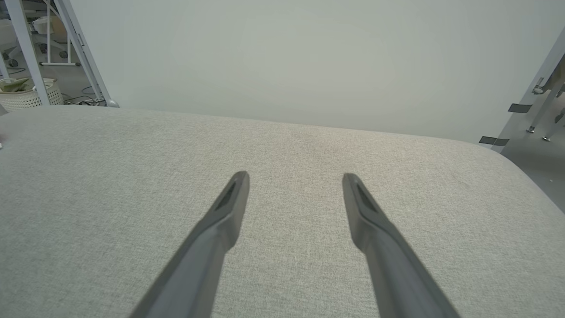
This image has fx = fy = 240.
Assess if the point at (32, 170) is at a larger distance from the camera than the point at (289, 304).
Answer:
yes
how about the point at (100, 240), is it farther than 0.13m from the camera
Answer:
yes
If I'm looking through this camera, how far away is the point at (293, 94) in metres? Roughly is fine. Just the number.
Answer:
0.63
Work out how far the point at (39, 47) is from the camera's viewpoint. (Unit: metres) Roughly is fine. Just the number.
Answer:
2.07
